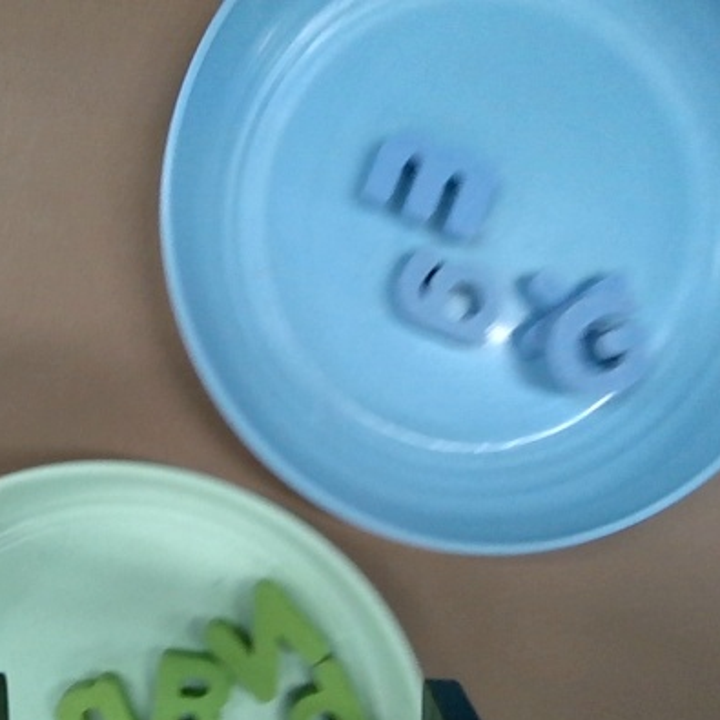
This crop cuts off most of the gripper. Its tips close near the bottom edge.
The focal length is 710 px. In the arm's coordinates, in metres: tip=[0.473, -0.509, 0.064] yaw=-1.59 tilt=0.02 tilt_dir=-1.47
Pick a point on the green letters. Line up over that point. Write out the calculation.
Green letters: pixel (217, 689)
Where the gripper would land: (224, 621)
Error right in the image ≈ -0.003 m
Error up in the image ≈ -0.021 m
Image right, in the arm's axes = (cos(yaw), sin(yaw)) = (cos(-1.59), sin(-1.59)) = (-0.019, -1.000)
Image up, in the arm's axes = (-sin(yaw), cos(yaw)) = (1.000, -0.019)
Move = error right · image right + error up · image up = -0.003 · (-0.019, -1.000) + (-0.021) · (1.000, -0.019) = (-0.021, 0.003) m
Target = tip + move = (0.473, -0.509) + (-0.021, 0.003) = (0.452, -0.506) m
Length of the move = √((-0.021)² + 0.003²) = 0.021 m
Already lined up (within 0.02 m)? 0.021 ≥ 0.02, so no
